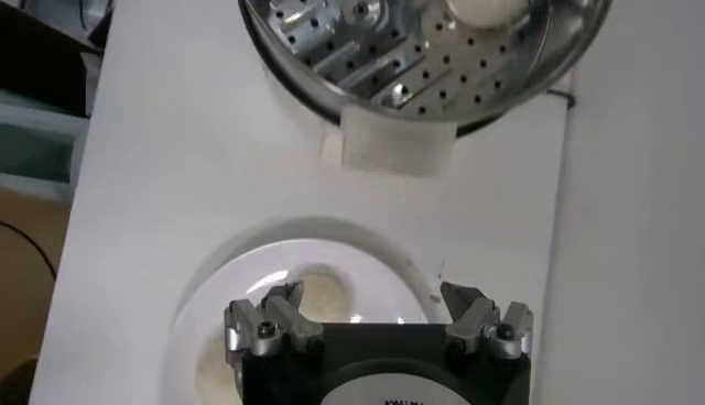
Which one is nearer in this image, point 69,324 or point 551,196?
point 69,324

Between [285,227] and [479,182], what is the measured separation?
0.25m

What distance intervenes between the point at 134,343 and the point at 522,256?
1.581 ft

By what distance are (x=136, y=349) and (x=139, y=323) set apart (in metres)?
0.03

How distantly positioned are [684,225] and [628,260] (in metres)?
0.06

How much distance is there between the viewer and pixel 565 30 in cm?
29.7

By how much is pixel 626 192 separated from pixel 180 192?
52.5 centimetres

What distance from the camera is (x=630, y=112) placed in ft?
1.44

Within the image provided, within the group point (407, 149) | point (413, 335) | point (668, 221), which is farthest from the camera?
point (668, 221)

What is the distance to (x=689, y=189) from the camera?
36.1 centimetres

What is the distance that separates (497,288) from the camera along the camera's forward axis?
0.46 meters

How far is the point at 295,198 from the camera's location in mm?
438

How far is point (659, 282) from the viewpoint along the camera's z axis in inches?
14.13

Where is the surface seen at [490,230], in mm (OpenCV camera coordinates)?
(173, 34, 464)

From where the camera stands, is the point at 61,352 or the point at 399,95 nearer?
the point at 399,95

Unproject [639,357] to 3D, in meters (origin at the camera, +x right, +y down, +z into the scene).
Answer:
(0.282, 0.153, 0.357)

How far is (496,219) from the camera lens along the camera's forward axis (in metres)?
0.47

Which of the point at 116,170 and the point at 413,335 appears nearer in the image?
the point at 413,335

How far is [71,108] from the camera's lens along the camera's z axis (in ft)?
2.76

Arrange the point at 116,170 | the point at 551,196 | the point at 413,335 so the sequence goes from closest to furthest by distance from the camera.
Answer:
the point at 413,335 < the point at 116,170 < the point at 551,196

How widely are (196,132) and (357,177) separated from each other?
0.20m

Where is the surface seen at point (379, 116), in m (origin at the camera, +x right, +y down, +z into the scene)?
(0.016, -0.062, 0.252)

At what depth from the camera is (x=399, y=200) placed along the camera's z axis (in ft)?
1.49
